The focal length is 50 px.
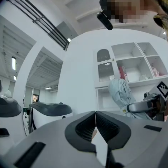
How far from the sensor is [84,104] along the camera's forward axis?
2.895 ft

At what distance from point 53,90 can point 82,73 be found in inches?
204.58

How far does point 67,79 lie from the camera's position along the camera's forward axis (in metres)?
1.31

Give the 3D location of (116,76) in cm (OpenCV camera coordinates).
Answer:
(34.1, -8.6, 50.2)

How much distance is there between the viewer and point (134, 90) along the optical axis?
1.745 feet

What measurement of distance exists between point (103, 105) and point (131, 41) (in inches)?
56.62

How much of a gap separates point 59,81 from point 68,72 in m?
0.38

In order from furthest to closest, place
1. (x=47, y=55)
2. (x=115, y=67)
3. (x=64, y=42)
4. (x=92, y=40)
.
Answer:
1. (x=64, y=42)
2. (x=47, y=55)
3. (x=92, y=40)
4. (x=115, y=67)

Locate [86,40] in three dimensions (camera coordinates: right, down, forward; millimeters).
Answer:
(38, -1391, 1463)

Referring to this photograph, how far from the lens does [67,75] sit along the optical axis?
137.0 centimetres

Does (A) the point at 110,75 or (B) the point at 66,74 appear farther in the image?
(B) the point at 66,74

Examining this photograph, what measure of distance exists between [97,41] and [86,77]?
1.05m

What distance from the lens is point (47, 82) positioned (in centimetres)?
437.8

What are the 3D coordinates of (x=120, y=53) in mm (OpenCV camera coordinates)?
(627, -557, 750)

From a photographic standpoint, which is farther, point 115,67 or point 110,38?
point 110,38

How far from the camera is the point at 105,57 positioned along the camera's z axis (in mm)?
646

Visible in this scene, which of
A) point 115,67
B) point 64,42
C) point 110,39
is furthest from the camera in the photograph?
point 64,42

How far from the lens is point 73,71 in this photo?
128.2 cm

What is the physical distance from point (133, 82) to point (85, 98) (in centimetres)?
74.2

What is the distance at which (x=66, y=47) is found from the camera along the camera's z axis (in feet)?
6.87

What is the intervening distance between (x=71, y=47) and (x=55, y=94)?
15.568 feet

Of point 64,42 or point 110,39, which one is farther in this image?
point 64,42

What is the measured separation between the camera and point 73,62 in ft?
4.54
